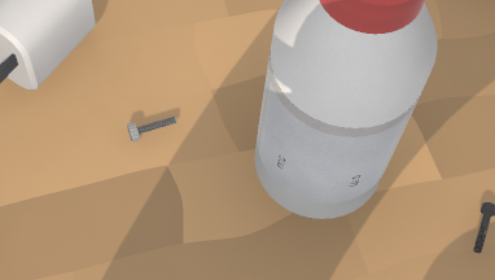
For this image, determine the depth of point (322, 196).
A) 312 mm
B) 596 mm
A
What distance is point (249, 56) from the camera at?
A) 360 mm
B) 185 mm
A
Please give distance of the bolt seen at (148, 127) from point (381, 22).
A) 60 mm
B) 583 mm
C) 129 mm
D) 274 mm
C
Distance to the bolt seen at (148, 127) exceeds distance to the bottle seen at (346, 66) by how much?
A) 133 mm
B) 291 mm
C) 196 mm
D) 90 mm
D
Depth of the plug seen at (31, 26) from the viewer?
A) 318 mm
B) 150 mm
A
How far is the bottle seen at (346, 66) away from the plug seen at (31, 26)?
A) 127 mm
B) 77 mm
A
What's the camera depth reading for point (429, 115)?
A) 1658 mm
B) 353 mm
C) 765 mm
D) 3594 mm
B
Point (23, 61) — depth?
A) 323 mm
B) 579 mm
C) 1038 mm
A
